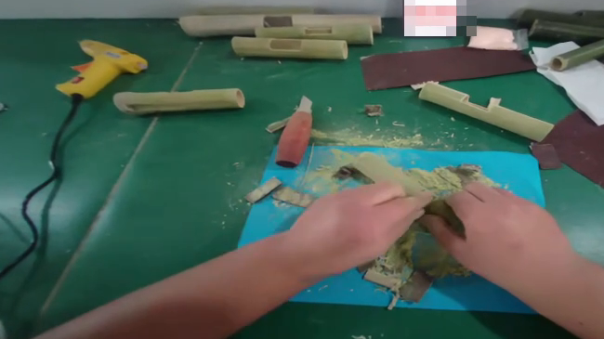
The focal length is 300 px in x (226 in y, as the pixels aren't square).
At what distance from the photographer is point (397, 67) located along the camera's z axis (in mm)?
401

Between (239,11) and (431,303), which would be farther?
(239,11)

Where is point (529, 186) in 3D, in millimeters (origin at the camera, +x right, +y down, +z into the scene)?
(227, 22, 250)

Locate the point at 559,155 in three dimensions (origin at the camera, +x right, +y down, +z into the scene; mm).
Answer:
(277, -23, 262)

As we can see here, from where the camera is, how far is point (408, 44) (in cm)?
42.5

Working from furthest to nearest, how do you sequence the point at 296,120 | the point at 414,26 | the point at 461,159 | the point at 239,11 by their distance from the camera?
1. the point at 239,11
2. the point at 414,26
3. the point at 296,120
4. the point at 461,159

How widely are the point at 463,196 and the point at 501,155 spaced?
119 millimetres

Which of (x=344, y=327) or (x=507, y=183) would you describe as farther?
(x=507, y=183)

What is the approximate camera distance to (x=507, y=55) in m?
0.362

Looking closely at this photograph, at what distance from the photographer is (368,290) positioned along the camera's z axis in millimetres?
246

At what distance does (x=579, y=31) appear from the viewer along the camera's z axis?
0.332m

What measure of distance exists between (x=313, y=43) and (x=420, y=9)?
6.81 inches

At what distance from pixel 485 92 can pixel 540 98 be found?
7.0 centimetres

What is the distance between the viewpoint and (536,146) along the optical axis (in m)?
0.273

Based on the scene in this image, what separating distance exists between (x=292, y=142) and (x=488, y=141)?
220 millimetres

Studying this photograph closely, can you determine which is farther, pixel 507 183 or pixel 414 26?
pixel 414 26

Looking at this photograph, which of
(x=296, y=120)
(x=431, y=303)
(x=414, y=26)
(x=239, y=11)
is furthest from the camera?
(x=239, y=11)

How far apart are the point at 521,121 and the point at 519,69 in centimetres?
13.7

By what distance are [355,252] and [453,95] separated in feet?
0.856

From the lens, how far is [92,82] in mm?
494

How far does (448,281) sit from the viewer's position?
227 mm

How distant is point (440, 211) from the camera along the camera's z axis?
0.779 ft

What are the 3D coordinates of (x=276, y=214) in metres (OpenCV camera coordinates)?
(-0.024, 0.061, 0.322)
